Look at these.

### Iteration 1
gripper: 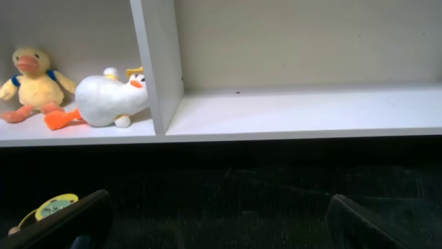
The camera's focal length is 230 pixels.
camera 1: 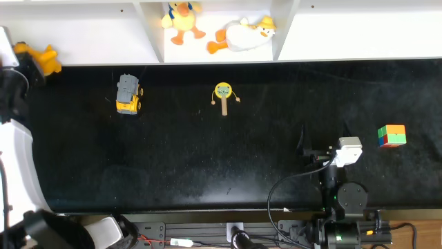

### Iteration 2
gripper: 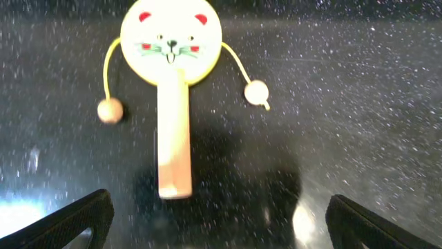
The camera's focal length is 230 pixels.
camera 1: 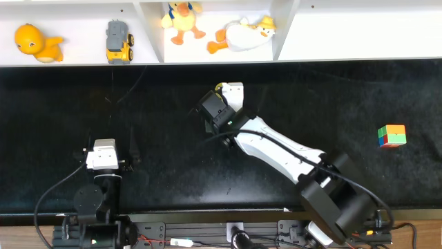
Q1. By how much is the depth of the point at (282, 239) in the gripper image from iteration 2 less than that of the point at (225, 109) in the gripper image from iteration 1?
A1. 26.2 cm

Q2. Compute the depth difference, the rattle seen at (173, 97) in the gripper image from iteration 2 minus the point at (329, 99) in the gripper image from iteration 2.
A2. -2.8 cm

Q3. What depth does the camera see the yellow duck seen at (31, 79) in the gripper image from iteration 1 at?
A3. 38.2 cm

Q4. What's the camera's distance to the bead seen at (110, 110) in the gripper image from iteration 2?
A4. 10.9 cm

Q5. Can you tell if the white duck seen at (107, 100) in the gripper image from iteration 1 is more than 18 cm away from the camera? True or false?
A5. true

